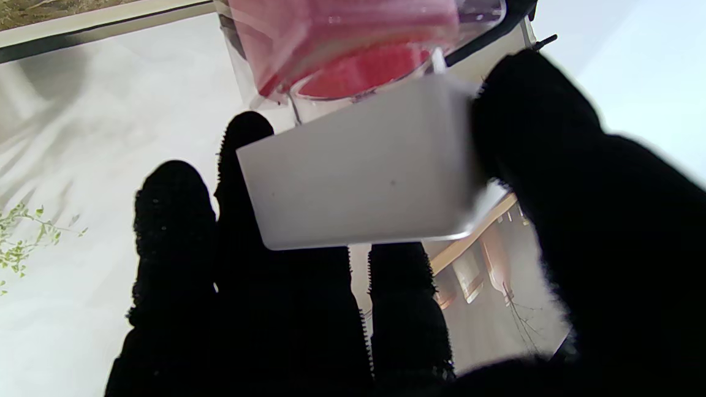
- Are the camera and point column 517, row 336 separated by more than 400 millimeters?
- yes
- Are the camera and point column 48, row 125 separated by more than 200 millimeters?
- yes
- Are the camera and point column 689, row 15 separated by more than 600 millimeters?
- yes
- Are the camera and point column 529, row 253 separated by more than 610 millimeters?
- yes
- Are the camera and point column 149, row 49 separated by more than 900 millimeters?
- no
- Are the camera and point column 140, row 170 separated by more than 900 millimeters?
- no
